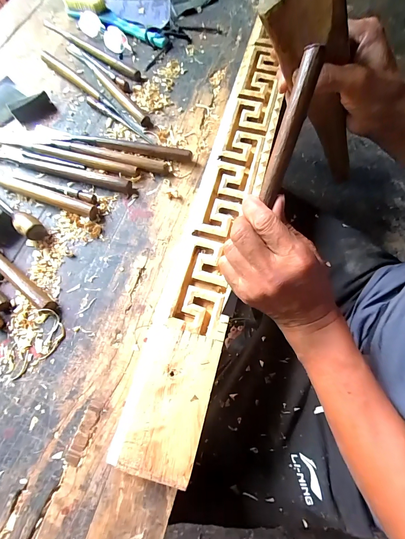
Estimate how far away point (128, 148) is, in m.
0.381
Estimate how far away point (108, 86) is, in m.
0.428
